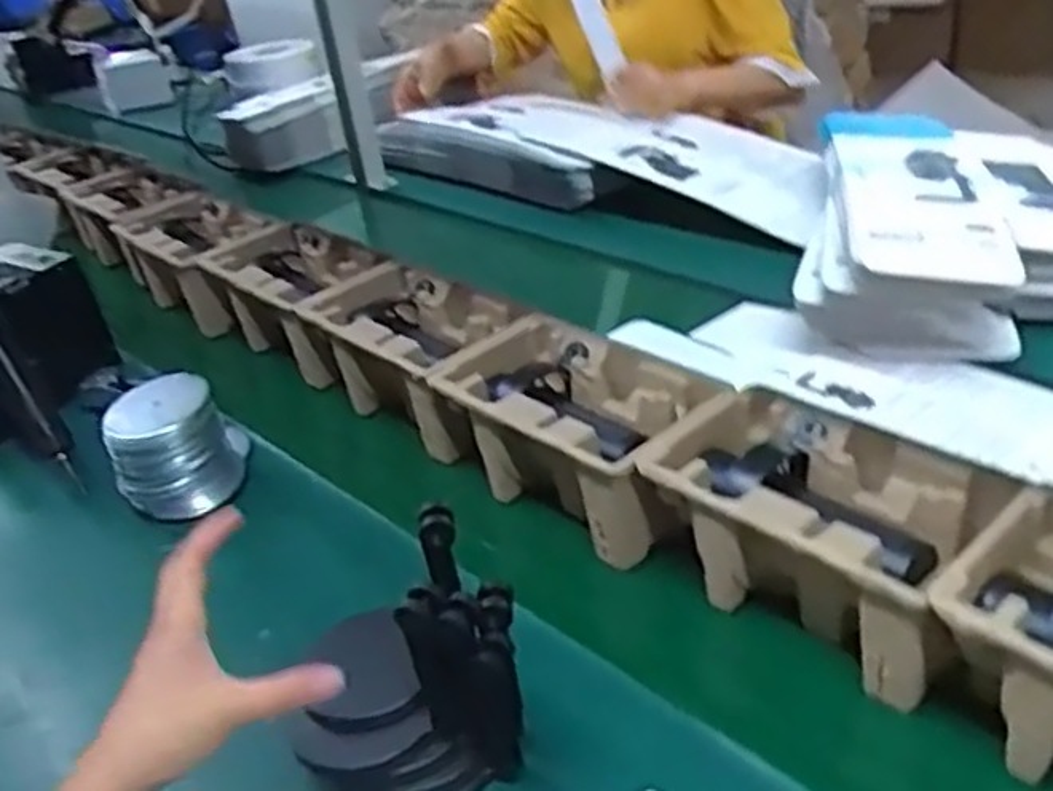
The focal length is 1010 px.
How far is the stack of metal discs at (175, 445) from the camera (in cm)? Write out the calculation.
Endpoints: (175, 372), (175, 521)
Real span ≈ 13.5 cm
Apparent span = 521 - 372 = 149 px
Depth = focal length × real span / apparent span = 1010 × 13.5 / 149 = 91.5 cm
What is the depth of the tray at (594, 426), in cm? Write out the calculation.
Endpoints: (429, 378), (723, 388)
Real span ≈ 24.5 cm
Apparent span = √((723 - 429)² + (388 - 378)²) = 294 px
Depth = focal length × real span / apparent span = 1010 × 24.5 / 294 = 84.2 cm
